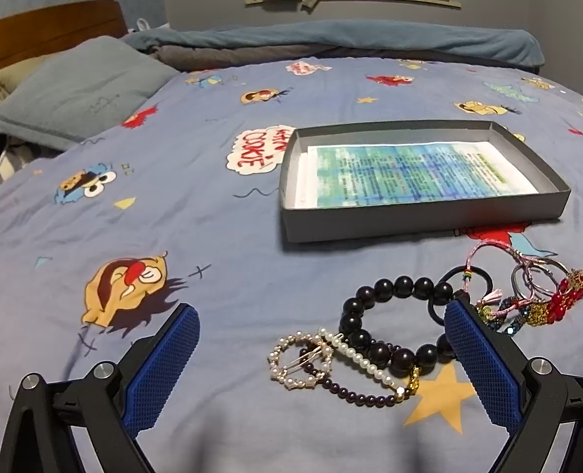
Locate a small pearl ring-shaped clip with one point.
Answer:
(301,360)

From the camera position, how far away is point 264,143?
0.43m

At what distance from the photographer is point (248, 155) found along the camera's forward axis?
40.9 centimetres

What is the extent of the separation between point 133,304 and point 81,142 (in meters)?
0.48

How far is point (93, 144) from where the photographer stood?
0.51 meters

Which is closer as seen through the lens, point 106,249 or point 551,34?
point 106,249

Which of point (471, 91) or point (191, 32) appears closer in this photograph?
point (471, 91)

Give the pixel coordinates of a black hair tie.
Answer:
(463, 288)

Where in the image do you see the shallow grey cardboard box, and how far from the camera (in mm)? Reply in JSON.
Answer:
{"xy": [427, 224], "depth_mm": 243}

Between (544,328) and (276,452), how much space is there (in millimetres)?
192

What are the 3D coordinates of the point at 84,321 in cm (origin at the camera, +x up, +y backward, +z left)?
(-7.3, -20.9, 17.7)

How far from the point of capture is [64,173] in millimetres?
443

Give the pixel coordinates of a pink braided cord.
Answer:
(501, 245)

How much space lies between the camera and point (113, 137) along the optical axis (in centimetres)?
52.8

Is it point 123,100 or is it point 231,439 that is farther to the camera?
point 123,100

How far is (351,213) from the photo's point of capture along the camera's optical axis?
9.47 inches

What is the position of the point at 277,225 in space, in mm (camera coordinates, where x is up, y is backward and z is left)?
(10, -293, 13)

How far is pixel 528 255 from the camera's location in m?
0.21

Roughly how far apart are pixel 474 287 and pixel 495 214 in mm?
83

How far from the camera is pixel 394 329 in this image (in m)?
0.19

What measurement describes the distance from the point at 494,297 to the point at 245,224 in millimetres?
230
